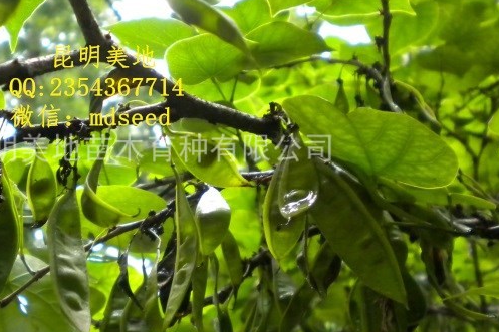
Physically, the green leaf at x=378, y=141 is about 9.1 cm in length.
